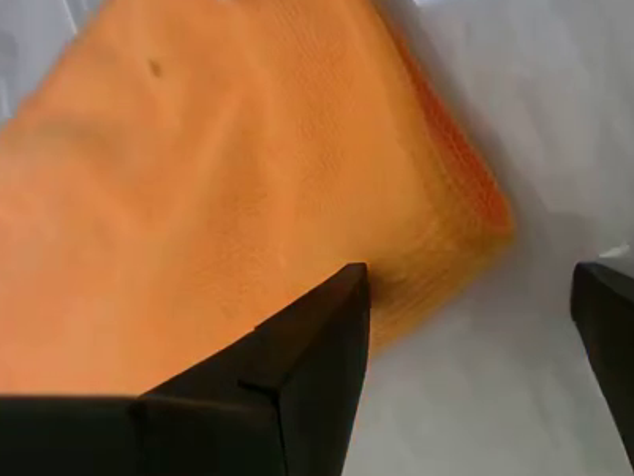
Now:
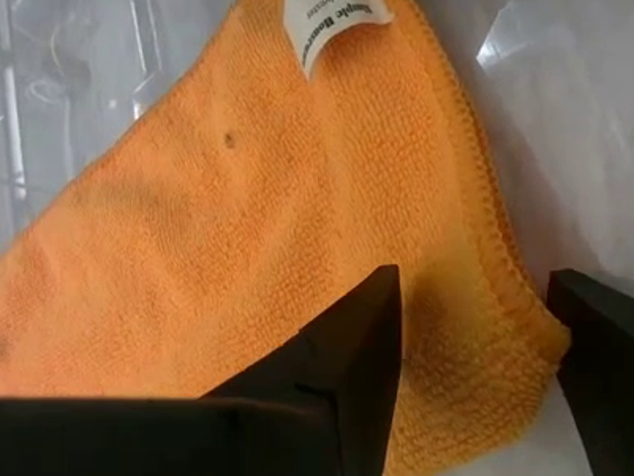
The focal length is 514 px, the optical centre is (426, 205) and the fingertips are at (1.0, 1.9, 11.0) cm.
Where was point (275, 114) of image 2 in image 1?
[196, 38]
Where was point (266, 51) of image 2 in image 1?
out of view
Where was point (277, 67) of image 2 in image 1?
out of view
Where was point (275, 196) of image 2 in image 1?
[205, 119]
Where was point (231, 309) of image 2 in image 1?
[176, 228]
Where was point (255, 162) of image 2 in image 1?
[182, 87]
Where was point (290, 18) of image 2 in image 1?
out of view
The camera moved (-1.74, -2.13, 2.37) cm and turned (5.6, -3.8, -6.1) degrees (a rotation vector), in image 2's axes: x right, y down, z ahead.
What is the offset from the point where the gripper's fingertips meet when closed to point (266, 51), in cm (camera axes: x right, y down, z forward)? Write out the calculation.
In image 1: out of view, so can't triangulate
Depth ≈ 14.2 cm
Right of the camera = (x - centre x) * depth / focal length = (266 - 426) * 14.2 / 514 = -4.4 cm
Down from the camera = (y - centre y) * depth / focal length = (51 - 205) * 14.2 / 514 = -4.3 cm
From the fingertips = (right, down, depth) - fingertips = (-4.4, -4.3, 14.2) - (1.0, 1.9, 11.0) = (-5.4, -6.2, 3.2) cm
Between the fingers? no
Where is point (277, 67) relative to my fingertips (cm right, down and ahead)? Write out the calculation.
In image 1: out of view, so can't triangulate
Depth ≈ 13.9 cm
Right of the camera = (x - centre x) * depth / focal length = (277 - 426) * 13.9 / 514 = -4.0 cm
Down from the camera = (y - centre y) * depth / focal length = (67 - 205) * 13.9 / 514 = -3.7 cm
From the fingertips = (right, down, depth) - fingertips = (-4.0, -3.7, 13.9) - (1.0, 1.9, 11.0) = (-5.0, -5.6, 2.9) cm
Between the fingers? no
